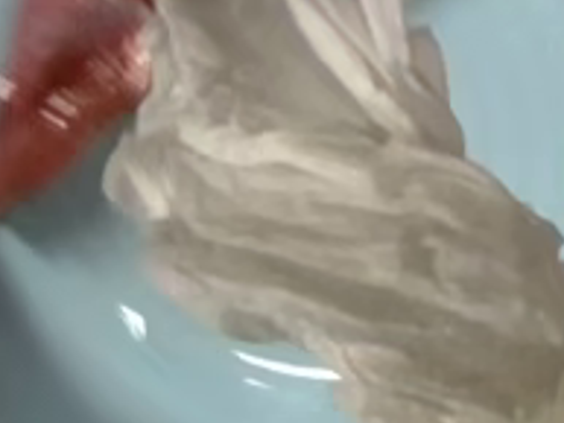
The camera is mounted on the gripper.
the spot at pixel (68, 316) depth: 8.5 in
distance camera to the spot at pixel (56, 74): 7.2 in
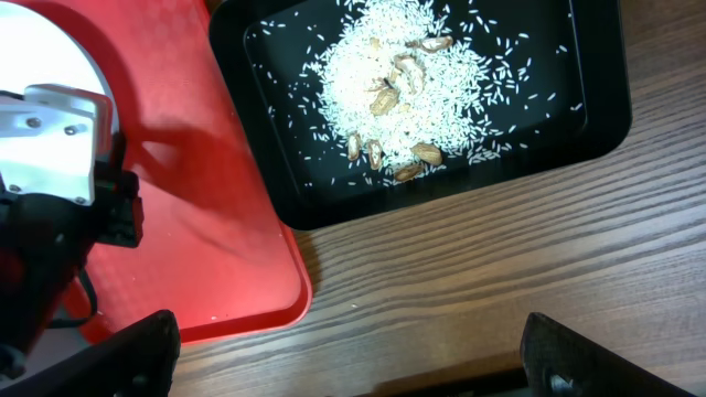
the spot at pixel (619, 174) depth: 11.3 in
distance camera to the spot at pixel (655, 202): 11.4 in
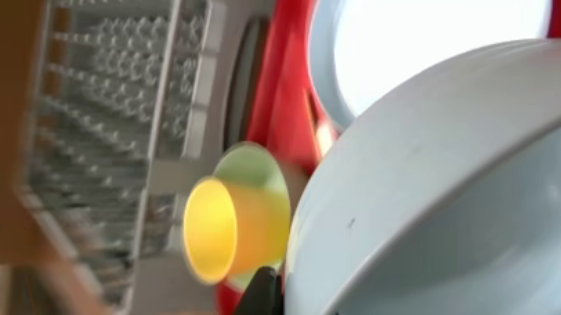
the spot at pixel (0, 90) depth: 31.1 in
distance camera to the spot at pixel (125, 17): 24.3 in
